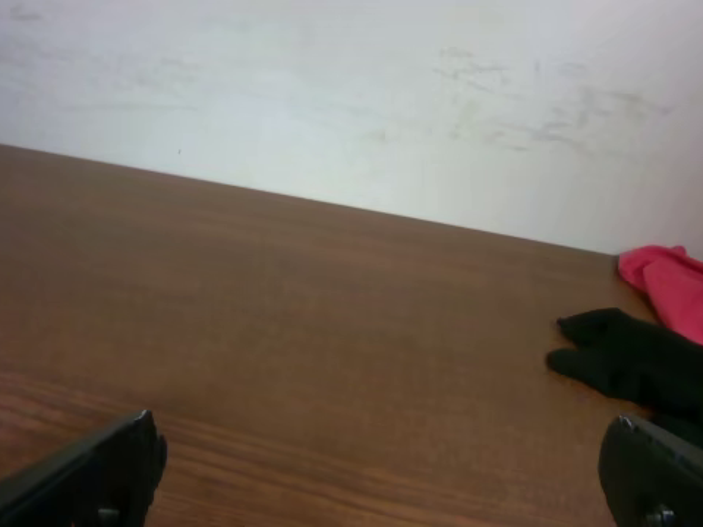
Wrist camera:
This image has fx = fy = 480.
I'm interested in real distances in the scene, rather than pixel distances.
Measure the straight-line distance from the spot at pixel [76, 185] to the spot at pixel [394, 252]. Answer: ~15.8 inches
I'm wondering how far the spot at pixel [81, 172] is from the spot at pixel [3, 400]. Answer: ~16.3 inches
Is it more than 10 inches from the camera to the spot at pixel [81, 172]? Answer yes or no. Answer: Yes
